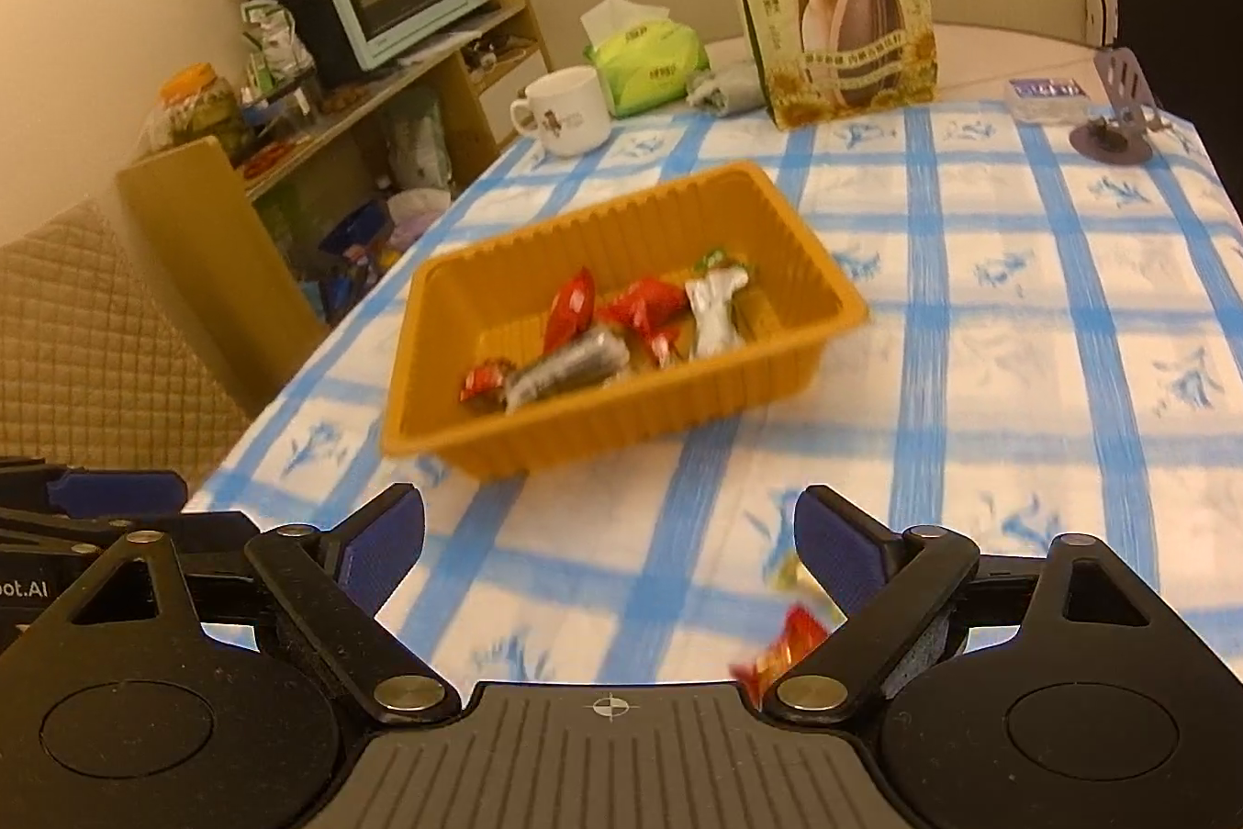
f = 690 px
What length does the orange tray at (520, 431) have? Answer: 10.8 in.
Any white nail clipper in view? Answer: Nope.
